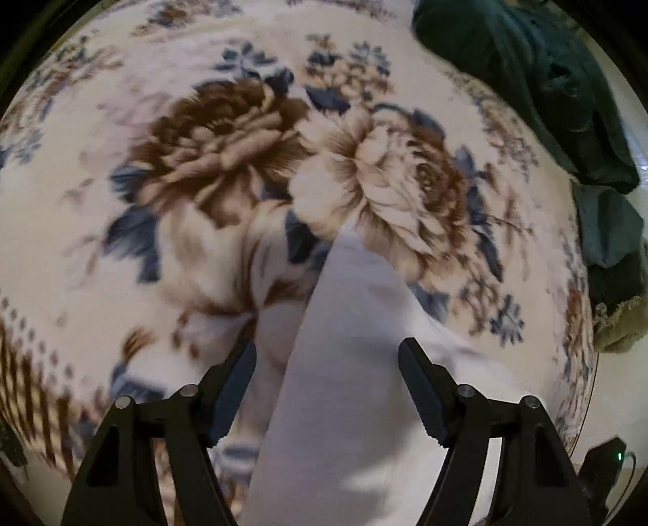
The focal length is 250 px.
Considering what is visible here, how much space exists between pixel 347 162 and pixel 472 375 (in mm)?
209

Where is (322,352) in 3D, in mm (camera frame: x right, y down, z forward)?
(-2, 45, 134)

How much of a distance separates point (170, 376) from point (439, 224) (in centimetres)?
25.9

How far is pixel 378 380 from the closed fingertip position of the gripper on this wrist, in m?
0.042

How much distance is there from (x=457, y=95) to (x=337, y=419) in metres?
0.460

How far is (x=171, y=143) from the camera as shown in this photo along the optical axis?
162 mm

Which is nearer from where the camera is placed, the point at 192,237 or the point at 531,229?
the point at 192,237

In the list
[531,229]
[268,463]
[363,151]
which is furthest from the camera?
[531,229]

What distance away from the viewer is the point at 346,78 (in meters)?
0.229

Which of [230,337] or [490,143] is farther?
[490,143]

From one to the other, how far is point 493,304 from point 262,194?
24.8 centimetres

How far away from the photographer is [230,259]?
16.5cm

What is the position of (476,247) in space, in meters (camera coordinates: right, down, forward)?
(0.158, -0.026, 0.226)

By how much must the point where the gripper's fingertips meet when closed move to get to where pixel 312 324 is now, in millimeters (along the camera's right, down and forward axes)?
(-8, -4, 13)

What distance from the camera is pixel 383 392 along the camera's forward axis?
0.132 meters

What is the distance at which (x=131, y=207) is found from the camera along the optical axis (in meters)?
0.146

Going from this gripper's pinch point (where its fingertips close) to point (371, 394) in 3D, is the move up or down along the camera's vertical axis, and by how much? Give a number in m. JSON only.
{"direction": "down", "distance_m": 0.036}

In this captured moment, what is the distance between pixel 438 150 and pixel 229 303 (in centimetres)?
26.6

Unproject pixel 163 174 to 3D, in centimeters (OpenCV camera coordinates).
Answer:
(-13.0, -7.8, 15.7)

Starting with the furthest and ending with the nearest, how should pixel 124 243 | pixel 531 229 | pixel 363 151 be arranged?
pixel 531 229, pixel 363 151, pixel 124 243

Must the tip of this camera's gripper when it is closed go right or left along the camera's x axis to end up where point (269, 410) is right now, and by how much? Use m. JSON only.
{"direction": "left", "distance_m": 0.039}

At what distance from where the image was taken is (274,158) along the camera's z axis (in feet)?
0.607

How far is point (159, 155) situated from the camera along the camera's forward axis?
158mm

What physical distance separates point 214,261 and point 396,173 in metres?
0.176

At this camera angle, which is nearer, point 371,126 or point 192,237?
point 192,237

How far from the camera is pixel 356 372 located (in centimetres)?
13.2

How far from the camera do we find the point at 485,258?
227mm
